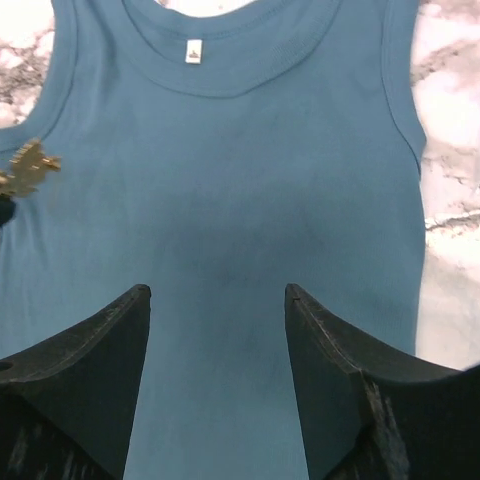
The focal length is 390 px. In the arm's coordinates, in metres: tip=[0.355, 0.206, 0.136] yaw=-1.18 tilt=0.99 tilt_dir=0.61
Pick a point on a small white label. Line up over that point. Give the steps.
Small white label: at (193, 51)
Where the gripper would land: (279, 286)
Gap right in the picture ≈ -0.057 m
Gap up in the picture ≈ 0.169 m
Picture right, in the arm's axes = (cos(yaw), sin(yaw)) = (cos(-1.18), sin(-1.18)) = (0.381, -0.925)
Picture up, in the arm's axes = (-sin(yaw), cos(yaw)) = (0.925, 0.381)
Move = gap right × picture right + gap up × picture up = -0.057 × (0.381, -0.925) + 0.169 × (0.925, 0.381) = (0.135, 0.117) m
Target = tip + move = (0.355, 0.206) + (0.135, 0.117) = (0.490, 0.323) m
Length of the move = √(0.135² + 0.117²) = 0.179 m
Lined up already (within 0.02 m)? 0.179 ≥ 0.02, so no
